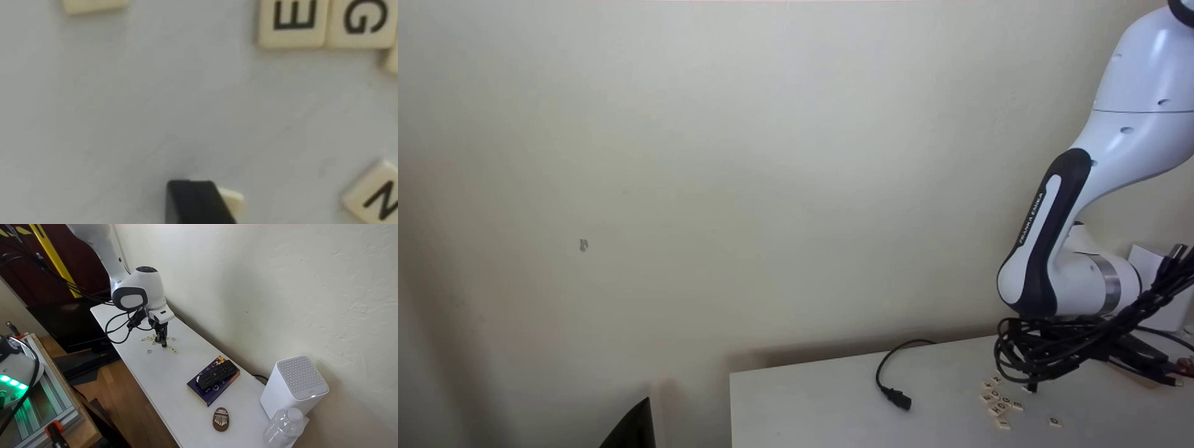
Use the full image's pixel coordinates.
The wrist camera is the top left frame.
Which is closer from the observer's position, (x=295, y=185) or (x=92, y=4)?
(x=92, y=4)

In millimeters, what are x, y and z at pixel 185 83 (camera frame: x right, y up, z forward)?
(-4, 8, 165)

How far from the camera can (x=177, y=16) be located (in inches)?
6.26

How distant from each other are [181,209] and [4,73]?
0.066 meters

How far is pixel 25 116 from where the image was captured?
16.1 centimetres

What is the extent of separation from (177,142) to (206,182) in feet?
0.052

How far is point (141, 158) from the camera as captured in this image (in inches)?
6.70

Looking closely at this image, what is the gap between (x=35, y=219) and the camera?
0.563ft

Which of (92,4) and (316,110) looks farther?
(316,110)

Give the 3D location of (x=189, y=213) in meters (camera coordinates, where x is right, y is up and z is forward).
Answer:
(-0.003, -0.027, 0.145)

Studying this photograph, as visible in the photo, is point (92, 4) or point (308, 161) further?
point (308, 161)

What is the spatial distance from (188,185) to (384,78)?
0.065 m

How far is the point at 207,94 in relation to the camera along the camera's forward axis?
0.167m

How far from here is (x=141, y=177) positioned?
6.77 inches

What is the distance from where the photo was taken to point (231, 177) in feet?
0.577

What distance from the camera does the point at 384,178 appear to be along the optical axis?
0.586 feet

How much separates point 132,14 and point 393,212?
0.102m

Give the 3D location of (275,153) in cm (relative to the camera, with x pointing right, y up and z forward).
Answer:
(2.3, -1.3, 17.5)

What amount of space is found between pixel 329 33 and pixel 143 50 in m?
0.052

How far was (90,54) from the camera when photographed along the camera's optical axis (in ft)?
0.521
